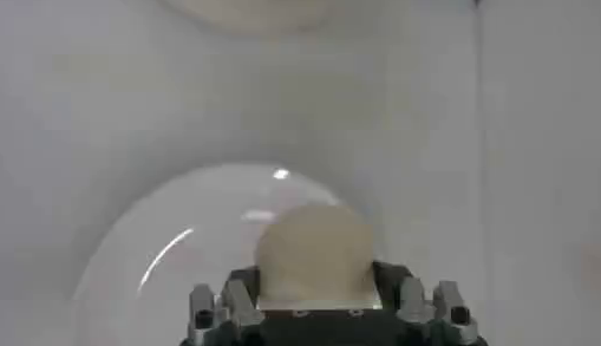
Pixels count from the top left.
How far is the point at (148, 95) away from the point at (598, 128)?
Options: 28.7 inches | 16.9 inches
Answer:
16.9 inches
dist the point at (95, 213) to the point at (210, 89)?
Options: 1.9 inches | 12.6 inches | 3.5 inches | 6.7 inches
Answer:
6.7 inches
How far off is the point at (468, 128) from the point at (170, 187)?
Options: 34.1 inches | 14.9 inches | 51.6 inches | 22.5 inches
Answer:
14.9 inches
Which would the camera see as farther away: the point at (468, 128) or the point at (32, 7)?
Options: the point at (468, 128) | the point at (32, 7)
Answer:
the point at (468, 128)
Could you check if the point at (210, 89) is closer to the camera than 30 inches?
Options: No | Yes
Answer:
Yes
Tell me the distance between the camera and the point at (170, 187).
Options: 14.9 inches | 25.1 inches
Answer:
14.9 inches
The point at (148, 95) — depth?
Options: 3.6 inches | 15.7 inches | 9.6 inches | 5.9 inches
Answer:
15.7 inches
